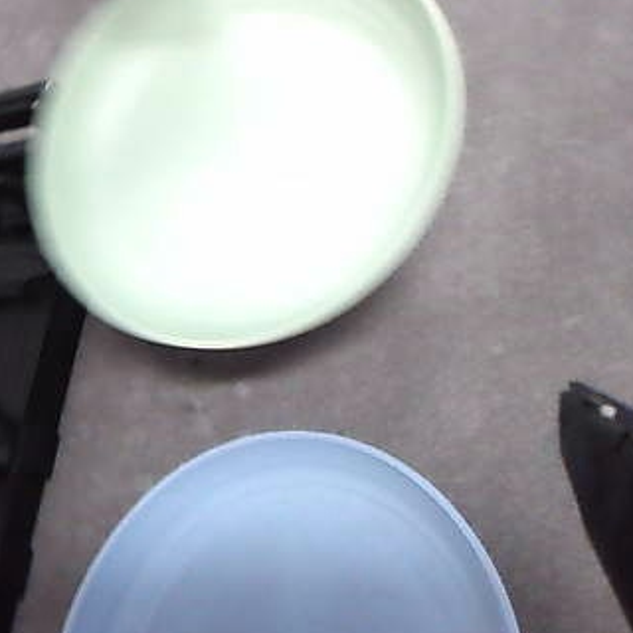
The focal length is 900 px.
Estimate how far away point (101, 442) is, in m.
0.461
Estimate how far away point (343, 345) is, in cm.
42.1
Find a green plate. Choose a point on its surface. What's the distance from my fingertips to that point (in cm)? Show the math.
Where the fingertips would meet: at (260, 418), depth ≈ 13.3 cm
Green plate: at (242, 155), depth ≈ 45.9 cm
Forward = object depth − fingertip depth = 45.9 − 13.3 = 32.6 cm
Right of the fingertips ≈ -1.0 cm
Down from the fingertips ≈ -6.9 cm
Distance = √(forward² + right² + down²) = √(32.6² + (-1.0)² + (-6.9)²) = 33.3 cm
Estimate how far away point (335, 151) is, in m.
0.444
